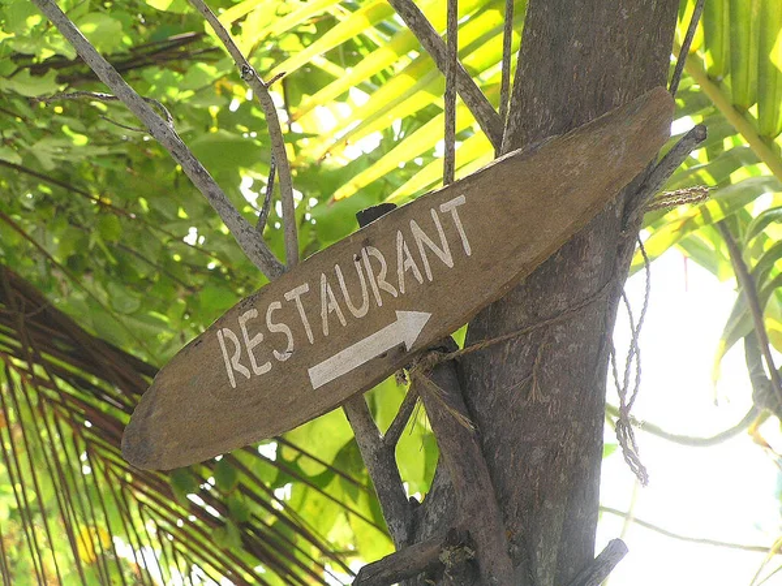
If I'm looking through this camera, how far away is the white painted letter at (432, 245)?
Depth: 1.78 m.
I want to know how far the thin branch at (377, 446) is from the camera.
Around 1.93 m.
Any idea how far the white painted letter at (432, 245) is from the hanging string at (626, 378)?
Looks like 0.31 m.
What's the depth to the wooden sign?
That's 1.80 m.
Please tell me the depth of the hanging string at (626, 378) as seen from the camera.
I'd estimate 1.86 m.
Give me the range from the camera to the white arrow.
Its depth is about 1.80 m.
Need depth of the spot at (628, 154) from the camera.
Somewhere near 1.70 m.
